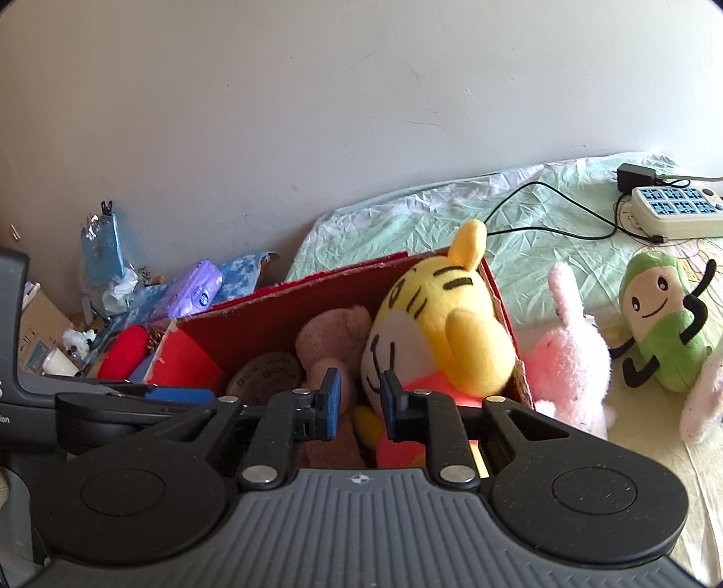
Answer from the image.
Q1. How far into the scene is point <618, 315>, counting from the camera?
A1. 271 mm.

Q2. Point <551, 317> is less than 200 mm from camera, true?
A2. Nope.

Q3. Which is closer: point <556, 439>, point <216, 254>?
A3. Point <556, 439>.

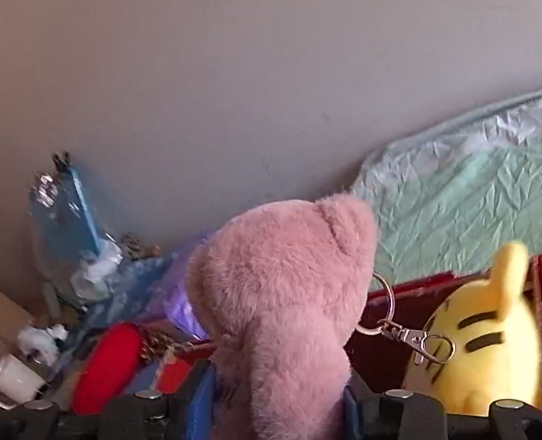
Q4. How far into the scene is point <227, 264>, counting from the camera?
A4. 133 mm.

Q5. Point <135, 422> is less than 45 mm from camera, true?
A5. Nope.

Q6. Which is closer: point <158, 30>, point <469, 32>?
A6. Point <469, 32>.

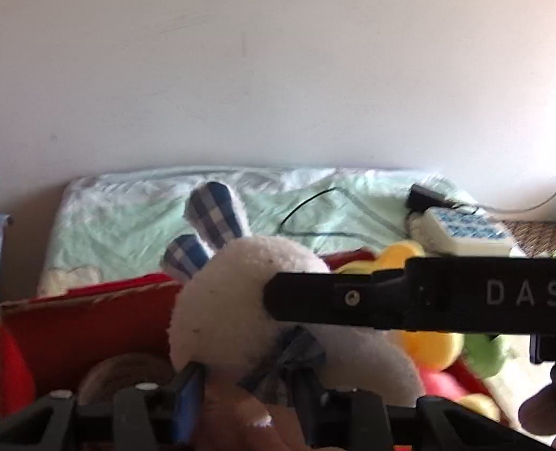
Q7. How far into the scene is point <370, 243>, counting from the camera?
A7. 568 mm.

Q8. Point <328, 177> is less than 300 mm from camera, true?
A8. Nope.

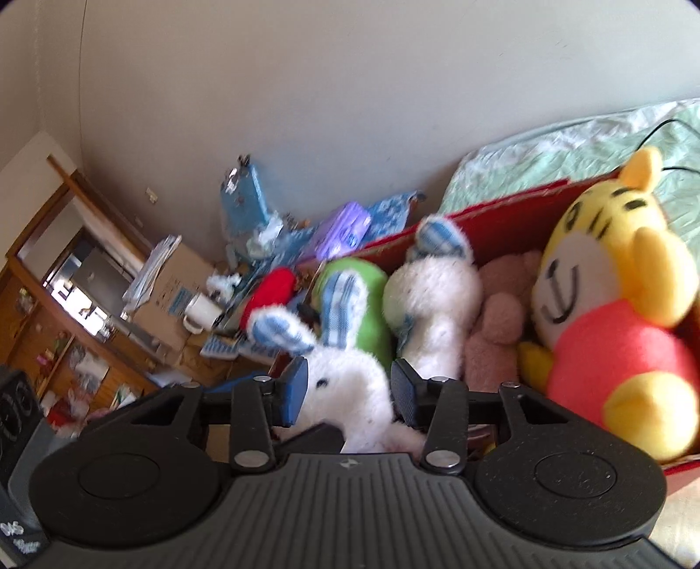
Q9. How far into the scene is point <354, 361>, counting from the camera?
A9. 193 mm.

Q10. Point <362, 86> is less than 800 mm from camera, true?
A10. Yep.

